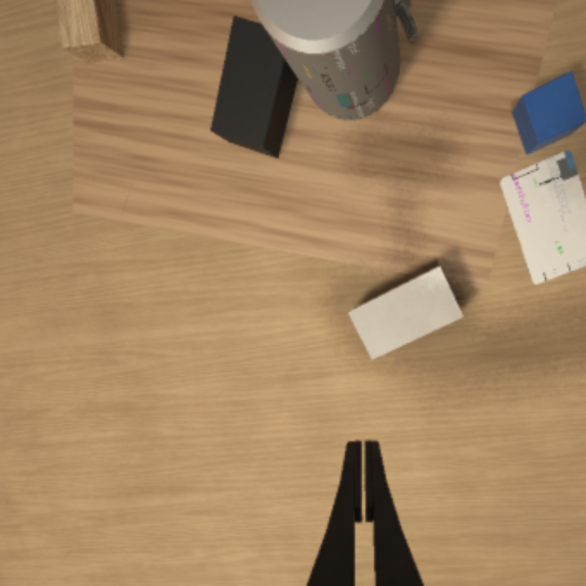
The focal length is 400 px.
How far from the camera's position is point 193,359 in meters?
0.39

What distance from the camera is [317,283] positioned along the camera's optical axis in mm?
347

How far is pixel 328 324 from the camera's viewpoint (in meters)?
0.35

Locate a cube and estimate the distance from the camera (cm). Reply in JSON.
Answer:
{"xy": [548, 112], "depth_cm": 25.5}

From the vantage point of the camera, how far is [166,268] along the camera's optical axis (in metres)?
0.39

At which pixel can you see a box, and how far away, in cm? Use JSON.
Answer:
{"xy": [254, 90], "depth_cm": 31.7}

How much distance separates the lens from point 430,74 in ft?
1.01

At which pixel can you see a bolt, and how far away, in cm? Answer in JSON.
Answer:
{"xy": [405, 14], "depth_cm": 30.1}

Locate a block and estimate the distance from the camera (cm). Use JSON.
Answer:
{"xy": [405, 312], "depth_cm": 29.4}

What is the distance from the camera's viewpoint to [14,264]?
0.44 metres

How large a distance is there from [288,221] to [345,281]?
68 mm

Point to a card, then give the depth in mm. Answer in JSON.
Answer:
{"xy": [552, 218], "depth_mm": 284}

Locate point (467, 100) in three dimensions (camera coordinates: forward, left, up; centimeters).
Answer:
(30.1, -13.3, 14.2)

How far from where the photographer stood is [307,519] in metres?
0.37

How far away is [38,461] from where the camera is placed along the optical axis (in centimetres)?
45.5

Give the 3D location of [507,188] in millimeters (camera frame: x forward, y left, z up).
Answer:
(294, -165, 80)
